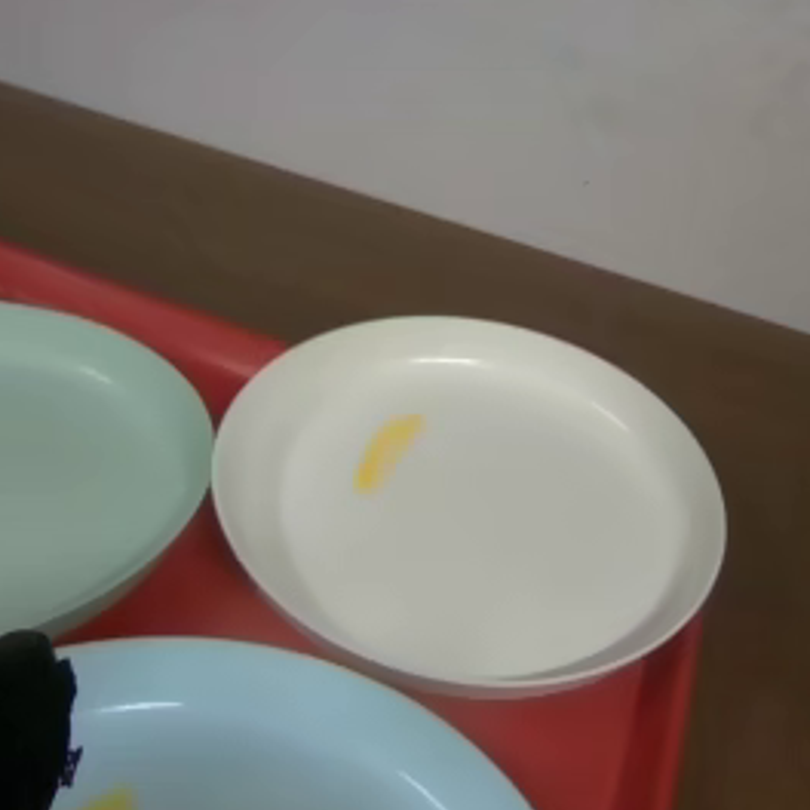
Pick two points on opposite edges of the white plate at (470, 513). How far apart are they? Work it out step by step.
Physical span ~ 18.4 cm
Opposite edges: (224, 424), (708, 585)
Span in the image = sqrt((708 - 224)**2 + (585 - 424)**2) = 510 px
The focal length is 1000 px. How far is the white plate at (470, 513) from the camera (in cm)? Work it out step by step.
Depth = focal length * physical span / span in the image = 1000 * 18.4 / 510 = 36.1 cm
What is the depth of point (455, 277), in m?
0.58
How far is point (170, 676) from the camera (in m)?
0.28
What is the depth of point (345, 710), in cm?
27.9
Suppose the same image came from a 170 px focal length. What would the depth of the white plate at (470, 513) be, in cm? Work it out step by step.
Depth = focal length * physical span / span in the image = 170 * 18.4 / 510 = 6.1 cm
